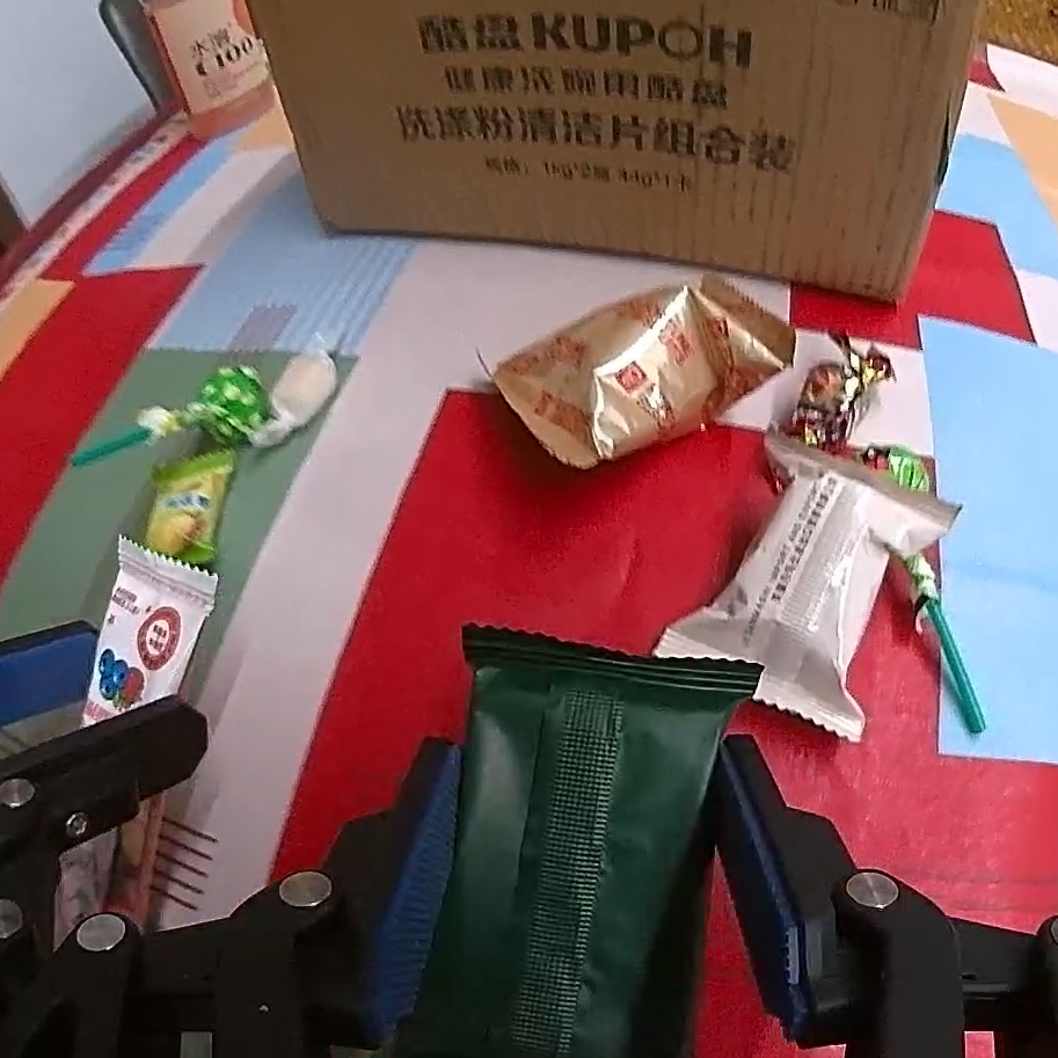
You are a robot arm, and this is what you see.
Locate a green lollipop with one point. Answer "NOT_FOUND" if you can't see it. (230,402)
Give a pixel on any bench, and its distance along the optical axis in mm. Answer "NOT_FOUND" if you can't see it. NOT_FOUND
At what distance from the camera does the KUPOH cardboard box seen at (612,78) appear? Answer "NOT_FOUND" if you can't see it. roughly 178 mm
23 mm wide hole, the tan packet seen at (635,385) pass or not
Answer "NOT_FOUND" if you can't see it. no
